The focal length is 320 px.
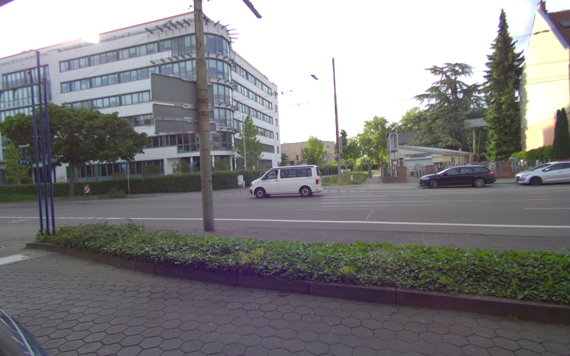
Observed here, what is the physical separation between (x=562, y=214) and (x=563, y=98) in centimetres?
2574

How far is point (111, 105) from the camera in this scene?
44273mm

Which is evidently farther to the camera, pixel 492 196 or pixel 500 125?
pixel 500 125

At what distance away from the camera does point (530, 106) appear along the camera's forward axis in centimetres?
3554

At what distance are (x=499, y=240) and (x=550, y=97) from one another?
108 feet

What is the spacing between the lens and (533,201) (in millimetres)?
12827

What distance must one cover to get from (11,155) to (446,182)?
166 ft

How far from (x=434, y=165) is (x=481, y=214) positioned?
25.2 m

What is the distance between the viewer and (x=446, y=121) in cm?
7146

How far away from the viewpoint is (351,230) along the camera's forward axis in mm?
9239

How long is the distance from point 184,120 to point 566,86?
33283mm

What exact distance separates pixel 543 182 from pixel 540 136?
50.0 ft

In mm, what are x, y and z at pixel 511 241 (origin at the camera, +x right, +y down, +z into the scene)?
(4575, 1258, 6649)

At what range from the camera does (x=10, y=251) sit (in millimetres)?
7607

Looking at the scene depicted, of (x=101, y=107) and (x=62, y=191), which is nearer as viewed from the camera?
(x=62, y=191)

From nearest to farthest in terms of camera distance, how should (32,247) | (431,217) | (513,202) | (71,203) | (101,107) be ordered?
(32,247)
(431,217)
(513,202)
(71,203)
(101,107)

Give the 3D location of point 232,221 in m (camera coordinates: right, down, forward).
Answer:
(-1.99, 1.59, 11.88)

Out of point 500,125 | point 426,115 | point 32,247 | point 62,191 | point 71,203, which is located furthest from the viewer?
point 426,115

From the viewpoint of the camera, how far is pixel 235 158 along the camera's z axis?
166 ft

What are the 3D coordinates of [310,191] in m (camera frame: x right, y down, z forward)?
(1.55, 0.83, 19.97)

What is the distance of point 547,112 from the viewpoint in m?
31.8

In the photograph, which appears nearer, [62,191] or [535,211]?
[535,211]

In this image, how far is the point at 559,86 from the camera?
29.0m
